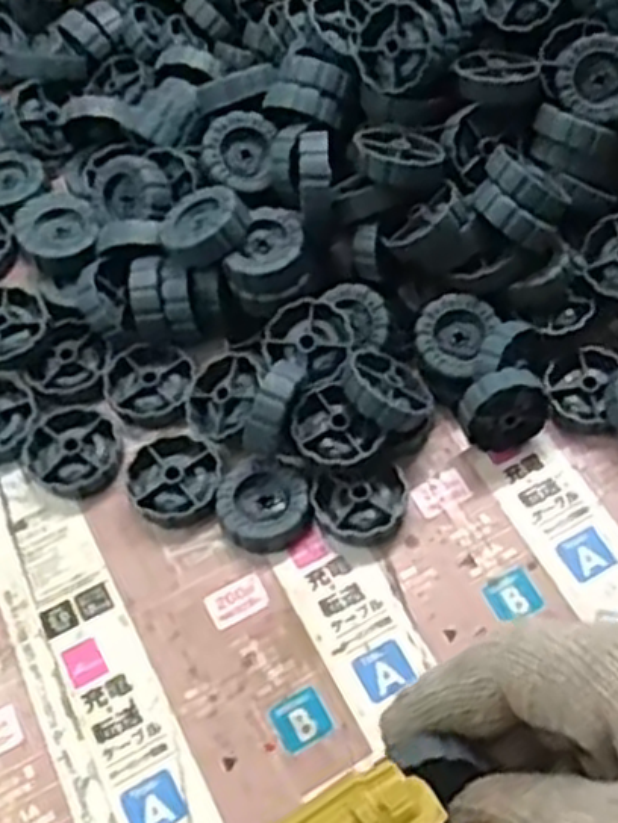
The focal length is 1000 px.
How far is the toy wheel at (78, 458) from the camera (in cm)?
43.1
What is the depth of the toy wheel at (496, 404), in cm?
42.5
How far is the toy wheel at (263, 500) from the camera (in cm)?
41.5
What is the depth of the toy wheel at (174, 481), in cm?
42.4
